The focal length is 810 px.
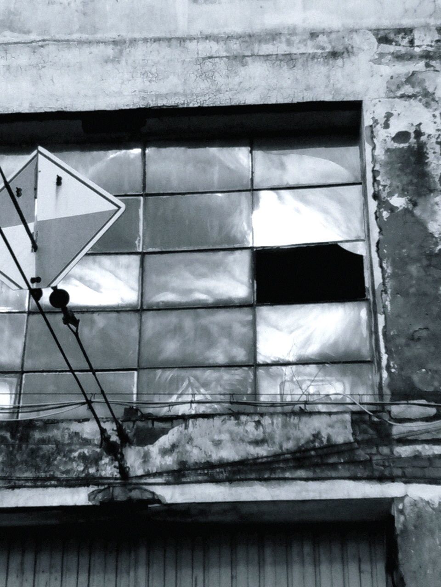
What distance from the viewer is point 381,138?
6.62 meters

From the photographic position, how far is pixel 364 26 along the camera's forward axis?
7.04 metres

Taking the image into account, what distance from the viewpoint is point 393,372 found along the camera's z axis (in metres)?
5.93

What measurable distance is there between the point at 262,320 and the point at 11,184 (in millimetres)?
2258

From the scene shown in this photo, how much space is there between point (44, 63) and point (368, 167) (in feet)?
9.66

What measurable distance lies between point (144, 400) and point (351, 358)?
1.66m

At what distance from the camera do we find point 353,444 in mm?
5746

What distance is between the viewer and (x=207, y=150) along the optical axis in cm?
716

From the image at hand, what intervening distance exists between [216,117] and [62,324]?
221 cm

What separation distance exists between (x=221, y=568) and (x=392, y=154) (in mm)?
3479

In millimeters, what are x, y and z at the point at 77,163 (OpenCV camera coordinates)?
(-1274, -1164, 7215)

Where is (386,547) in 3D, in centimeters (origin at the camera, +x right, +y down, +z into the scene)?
(119, 183, 582)

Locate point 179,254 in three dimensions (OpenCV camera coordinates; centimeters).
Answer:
(-34, -32, 678)

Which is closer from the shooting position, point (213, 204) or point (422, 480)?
point (422, 480)

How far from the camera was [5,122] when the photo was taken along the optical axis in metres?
7.07

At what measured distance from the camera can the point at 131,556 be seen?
19.5ft

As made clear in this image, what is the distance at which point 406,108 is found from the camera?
665 cm

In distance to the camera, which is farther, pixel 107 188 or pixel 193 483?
pixel 107 188

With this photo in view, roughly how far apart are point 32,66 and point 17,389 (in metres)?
2.82

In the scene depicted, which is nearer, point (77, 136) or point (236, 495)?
point (236, 495)

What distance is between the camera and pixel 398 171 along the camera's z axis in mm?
6480
